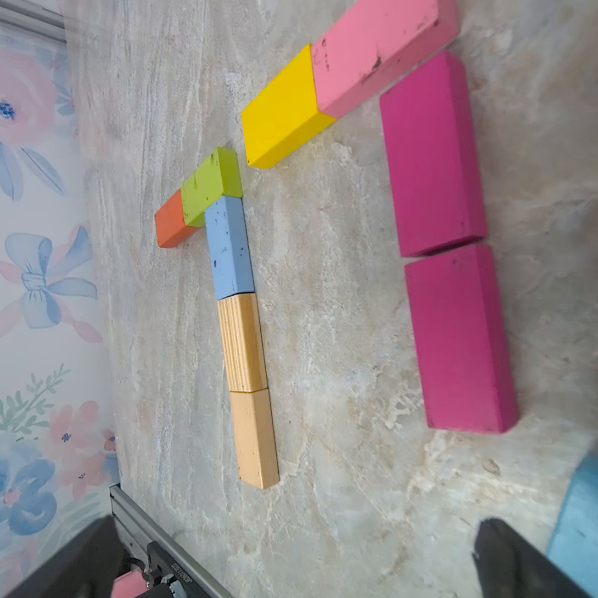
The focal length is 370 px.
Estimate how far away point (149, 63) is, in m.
0.35
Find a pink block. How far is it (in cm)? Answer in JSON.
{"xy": [453, 289], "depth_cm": 13.2}
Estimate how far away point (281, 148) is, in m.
0.20
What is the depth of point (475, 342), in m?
0.13
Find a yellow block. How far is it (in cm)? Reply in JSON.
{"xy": [285, 119], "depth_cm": 19.2}
